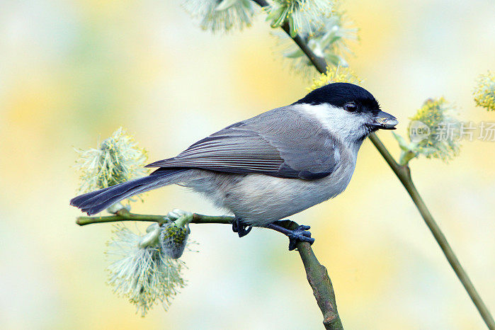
Point x=326, y=46 sits 11.1 inches from the camera.
The distance between the camera and the perched bird at x=269, y=159 comes out to 11.7 inches.
Between point x=95, y=192 and point x=251, y=171, the lens is nearest to point x=95, y=192.
From where the picture was taken, point x=251, y=205 is about 11.4 inches away.
distance from point x=326, y=46 to the perched bird at x=269, y=159 is roughly 1.8 inches
Point x=251, y=171 lies at a distance from point x=251, y=205 of about 0.5 inches.
